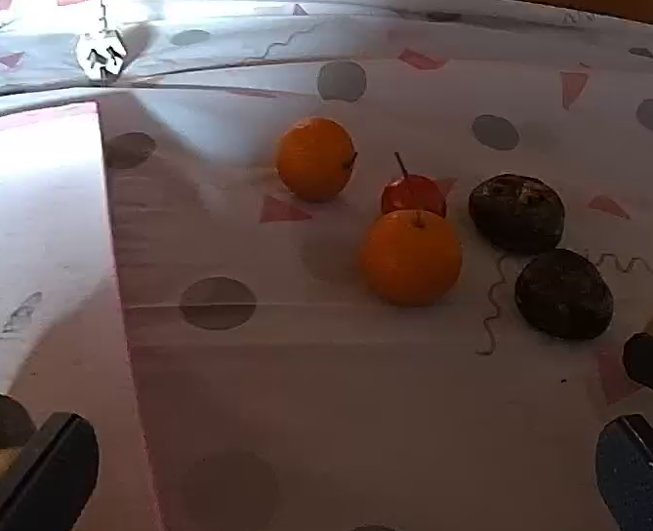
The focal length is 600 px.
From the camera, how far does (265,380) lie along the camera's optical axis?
0.698 ft

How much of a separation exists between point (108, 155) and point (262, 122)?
0.09m

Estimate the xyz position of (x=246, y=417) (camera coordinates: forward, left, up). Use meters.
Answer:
(0.201, 0.028, -0.052)

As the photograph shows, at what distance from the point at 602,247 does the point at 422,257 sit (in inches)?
4.71

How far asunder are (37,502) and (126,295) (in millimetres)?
157

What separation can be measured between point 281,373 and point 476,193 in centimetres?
13.8

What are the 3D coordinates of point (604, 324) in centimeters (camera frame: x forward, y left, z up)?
(23.4, -11.8, -2.6)

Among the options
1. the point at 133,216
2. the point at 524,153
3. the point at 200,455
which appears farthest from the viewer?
the point at 524,153

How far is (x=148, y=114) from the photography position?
1.036ft

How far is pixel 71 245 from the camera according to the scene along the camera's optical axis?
0.815 ft

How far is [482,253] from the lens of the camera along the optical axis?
0.28m

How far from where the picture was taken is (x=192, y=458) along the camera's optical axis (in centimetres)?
18.6

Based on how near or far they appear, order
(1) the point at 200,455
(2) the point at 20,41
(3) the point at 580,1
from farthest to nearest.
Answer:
(3) the point at 580,1 → (2) the point at 20,41 → (1) the point at 200,455

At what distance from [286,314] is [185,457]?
73mm

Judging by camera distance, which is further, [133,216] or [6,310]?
[133,216]

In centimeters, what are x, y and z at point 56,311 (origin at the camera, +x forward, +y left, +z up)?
(22.1, 10.8, -1.9)

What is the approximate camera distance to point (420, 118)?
357mm

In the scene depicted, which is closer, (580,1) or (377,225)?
(377,225)

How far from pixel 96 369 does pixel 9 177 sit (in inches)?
5.40

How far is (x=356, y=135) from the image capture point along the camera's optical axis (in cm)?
33.8

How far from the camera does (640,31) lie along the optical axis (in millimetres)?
491

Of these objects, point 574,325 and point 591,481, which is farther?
point 574,325

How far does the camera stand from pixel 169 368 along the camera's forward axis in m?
0.21
